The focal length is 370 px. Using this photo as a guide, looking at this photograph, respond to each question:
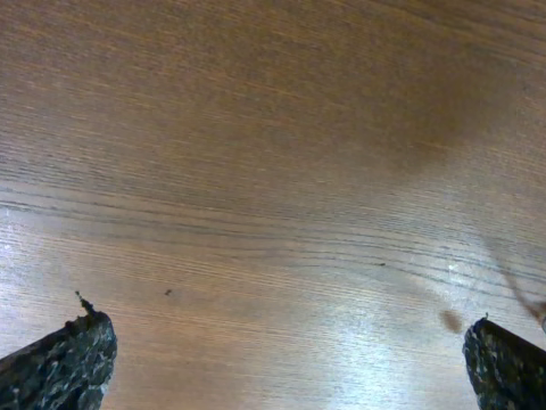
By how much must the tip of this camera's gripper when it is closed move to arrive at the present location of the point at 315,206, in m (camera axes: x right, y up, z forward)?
(0.023, 0.033, 0.152)

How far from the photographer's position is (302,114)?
0.222 metres

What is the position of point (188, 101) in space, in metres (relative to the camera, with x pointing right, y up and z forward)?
(-0.048, 0.059, 0.217)

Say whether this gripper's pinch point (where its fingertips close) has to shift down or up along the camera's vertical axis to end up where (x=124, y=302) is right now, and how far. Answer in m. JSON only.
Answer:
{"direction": "down", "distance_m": 0.036}

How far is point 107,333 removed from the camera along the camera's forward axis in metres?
0.096

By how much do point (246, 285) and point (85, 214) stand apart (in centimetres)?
11.6

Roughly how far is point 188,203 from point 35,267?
113 mm

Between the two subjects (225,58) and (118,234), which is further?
(118,234)

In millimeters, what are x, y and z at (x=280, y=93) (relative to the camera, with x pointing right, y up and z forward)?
(5, 65, 217)

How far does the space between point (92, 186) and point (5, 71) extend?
7.4 cm

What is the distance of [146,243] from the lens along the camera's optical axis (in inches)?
9.94

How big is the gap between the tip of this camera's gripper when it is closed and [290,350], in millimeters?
219

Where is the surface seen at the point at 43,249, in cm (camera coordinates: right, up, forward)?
(-15.0, -2.9, 25.1)

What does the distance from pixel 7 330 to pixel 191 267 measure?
143 millimetres

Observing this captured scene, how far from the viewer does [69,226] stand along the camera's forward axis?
0.245 metres

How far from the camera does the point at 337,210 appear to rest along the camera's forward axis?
0.249 m

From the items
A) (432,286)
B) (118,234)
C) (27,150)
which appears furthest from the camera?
(432,286)

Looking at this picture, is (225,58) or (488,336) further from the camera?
(225,58)

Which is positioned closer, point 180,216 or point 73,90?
point 73,90

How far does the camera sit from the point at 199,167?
233 mm

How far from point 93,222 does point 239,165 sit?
0.101 meters

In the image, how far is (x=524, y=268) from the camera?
0.276m

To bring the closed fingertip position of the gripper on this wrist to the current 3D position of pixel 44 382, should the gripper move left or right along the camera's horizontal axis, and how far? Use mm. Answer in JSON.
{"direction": "left", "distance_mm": 49}

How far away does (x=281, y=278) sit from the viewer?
0.269 meters

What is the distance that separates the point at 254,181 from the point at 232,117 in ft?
0.138

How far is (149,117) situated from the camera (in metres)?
0.220

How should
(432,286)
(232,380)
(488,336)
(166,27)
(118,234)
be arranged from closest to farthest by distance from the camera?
(488,336) → (166,27) → (118,234) → (432,286) → (232,380)
